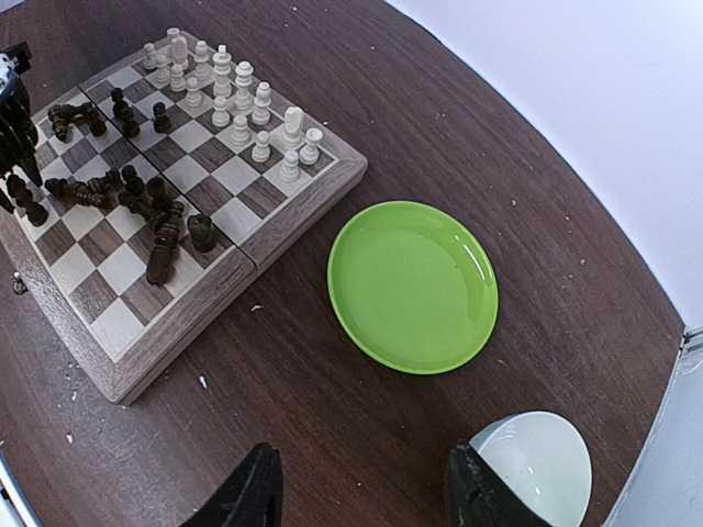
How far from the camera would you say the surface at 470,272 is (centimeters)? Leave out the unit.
32.4
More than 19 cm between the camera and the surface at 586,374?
yes
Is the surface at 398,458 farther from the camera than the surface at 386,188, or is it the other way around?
surface at 386,188
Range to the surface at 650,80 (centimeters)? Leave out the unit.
33.2
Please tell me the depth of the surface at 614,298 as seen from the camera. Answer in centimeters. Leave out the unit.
38.3
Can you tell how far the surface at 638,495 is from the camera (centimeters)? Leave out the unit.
28.3
